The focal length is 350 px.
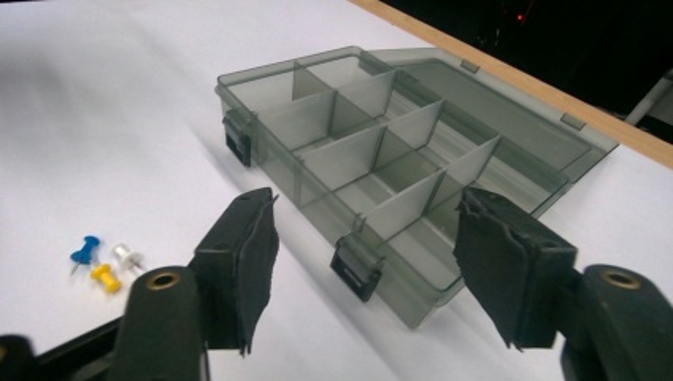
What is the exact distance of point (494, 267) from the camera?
0.265 ft

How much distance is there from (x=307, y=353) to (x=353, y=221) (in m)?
0.06

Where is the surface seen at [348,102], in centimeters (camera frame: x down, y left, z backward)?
(-6.0, -0.9, -23.3)

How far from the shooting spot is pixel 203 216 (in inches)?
8.01

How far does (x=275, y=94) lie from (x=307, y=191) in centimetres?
11.5

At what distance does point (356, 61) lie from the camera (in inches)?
11.80

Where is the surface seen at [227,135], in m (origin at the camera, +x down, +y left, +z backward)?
(-0.038, 0.072, -0.232)

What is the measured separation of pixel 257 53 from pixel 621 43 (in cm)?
175.1

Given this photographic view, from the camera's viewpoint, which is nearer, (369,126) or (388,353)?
(388,353)

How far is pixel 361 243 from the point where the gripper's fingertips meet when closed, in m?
0.05

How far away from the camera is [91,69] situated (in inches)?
11.64

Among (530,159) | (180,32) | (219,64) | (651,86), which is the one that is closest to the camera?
(530,159)

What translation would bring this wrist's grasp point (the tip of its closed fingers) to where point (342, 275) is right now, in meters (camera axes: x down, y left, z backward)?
(0.035, 0.006, -0.064)

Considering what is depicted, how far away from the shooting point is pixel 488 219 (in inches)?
3.27

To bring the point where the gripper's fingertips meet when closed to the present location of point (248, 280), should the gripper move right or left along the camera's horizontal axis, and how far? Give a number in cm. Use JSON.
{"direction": "left", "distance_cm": 2.8}

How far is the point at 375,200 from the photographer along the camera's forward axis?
227 millimetres

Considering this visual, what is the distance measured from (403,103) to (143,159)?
19.8 centimetres

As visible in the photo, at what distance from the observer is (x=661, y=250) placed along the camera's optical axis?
0.23 m

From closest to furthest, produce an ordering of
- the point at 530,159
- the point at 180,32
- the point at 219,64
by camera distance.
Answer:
1. the point at 530,159
2. the point at 219,64
3. the point at 180,32

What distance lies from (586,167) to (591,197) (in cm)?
3.8

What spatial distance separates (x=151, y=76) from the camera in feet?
0.98

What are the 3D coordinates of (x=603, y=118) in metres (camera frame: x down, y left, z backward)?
(-0.083, -0.305, -0.387)

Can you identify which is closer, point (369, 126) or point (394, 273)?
point (394, 273)

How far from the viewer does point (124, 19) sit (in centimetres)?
36.6

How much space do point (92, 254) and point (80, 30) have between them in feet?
0.91

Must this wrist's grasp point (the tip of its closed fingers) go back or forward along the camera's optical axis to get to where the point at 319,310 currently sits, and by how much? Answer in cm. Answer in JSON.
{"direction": "forward", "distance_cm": 6.0}

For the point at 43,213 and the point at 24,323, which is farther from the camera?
the point at 43,213
